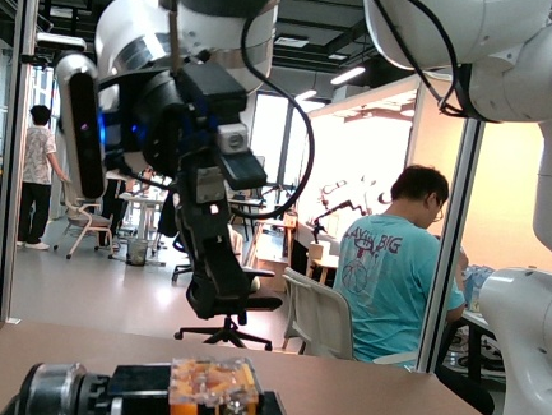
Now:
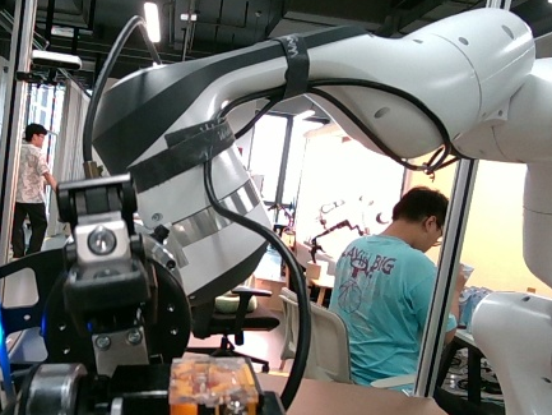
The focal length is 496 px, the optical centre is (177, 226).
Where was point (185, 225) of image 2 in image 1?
moved
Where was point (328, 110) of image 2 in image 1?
moved
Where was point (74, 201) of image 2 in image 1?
moved
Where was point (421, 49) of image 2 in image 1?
moved
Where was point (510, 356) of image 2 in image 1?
[510, 330]
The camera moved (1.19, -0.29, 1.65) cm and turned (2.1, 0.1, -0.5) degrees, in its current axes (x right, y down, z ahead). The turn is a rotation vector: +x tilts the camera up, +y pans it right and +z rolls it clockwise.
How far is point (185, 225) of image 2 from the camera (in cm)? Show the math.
In image 1: it moved, so can't triangulate
Depth ≈ 37.0 cm
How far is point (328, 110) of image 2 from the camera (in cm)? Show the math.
In image 1: it moved, so can't triangulate
Depth ≈ 44.4 cm
